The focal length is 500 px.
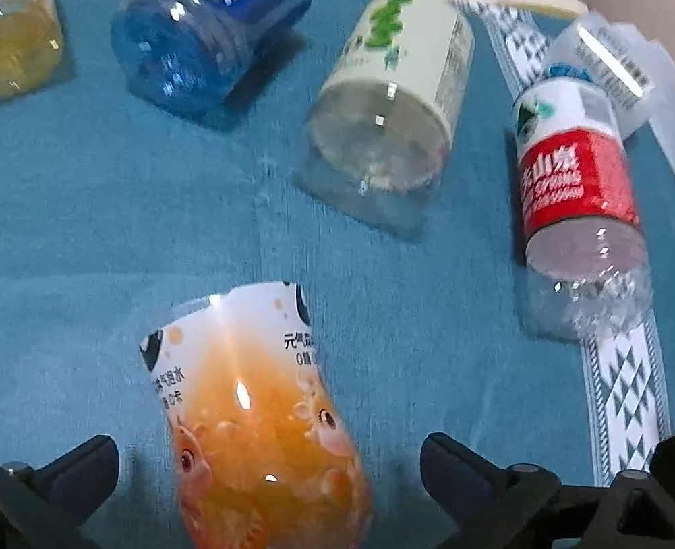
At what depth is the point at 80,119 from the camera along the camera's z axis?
215 mm

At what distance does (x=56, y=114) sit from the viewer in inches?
8.38

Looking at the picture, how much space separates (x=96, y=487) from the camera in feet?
0.37

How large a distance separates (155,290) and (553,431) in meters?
0.19

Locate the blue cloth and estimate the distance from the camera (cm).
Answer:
(23, 263), 18.3 cm

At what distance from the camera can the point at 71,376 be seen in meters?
0.17

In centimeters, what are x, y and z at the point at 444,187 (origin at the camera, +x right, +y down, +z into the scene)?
(5.5, -4.5, 25.0)

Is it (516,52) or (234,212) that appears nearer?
(234,212)

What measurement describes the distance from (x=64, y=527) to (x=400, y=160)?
0.18 m

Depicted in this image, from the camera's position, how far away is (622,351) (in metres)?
0.25

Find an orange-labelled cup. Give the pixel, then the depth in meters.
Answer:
[259, 438], 0.127 meters

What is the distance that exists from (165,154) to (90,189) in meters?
0.04

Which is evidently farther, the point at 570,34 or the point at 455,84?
the point at 570,34

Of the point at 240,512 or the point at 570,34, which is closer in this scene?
the point at 240,512

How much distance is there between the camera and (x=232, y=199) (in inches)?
8.58

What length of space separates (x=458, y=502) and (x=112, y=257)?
161 millimetres

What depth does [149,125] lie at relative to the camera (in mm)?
222

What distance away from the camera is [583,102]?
0.736 feet

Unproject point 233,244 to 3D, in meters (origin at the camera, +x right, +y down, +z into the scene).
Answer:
(-0.044, -0.013, 0.210)
